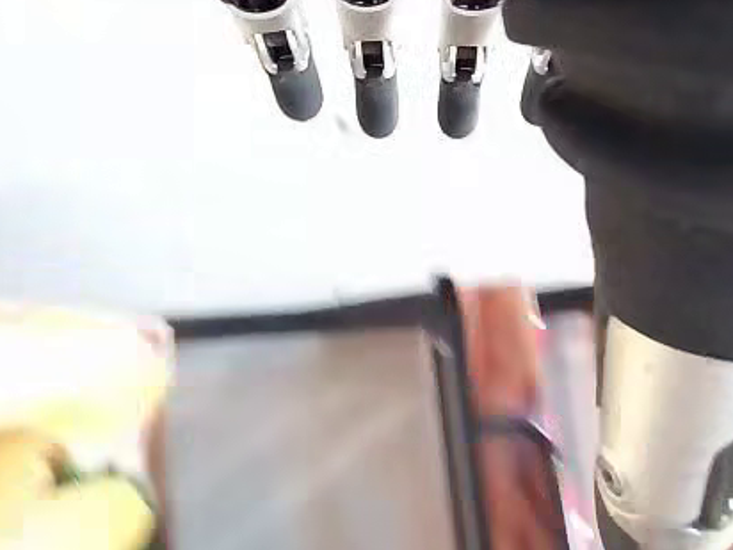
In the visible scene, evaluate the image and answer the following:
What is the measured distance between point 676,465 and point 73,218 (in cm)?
84.0

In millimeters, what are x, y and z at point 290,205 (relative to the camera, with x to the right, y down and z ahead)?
(-101, -96, 760)

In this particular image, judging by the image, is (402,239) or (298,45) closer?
(298,45)

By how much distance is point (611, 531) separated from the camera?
0.343 feet

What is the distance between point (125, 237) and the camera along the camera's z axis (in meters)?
0.778

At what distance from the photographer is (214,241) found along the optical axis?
76.4 centimetres

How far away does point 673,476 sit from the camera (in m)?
0.084

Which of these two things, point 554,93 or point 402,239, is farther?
point 402,239

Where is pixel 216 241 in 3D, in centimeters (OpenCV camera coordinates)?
(-20.0, -4.7, 76.3)

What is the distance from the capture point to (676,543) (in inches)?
3.65

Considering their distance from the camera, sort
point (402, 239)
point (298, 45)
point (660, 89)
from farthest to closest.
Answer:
point (402, 239), point (298, 45), point (660, 89)

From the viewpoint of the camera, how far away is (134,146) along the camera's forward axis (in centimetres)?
79.2

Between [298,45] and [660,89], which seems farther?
[298,45]

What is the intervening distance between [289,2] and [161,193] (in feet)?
2.300

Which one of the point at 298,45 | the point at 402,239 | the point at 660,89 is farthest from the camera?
the point at 402,239

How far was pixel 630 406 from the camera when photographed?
8.4 centimetres

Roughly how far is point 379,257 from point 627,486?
25.56 inches

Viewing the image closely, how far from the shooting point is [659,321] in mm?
72

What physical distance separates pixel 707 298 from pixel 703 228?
10 millimetres

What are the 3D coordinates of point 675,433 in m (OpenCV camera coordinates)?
(0.048, 0.025, 0.079)

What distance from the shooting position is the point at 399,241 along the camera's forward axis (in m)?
0.740
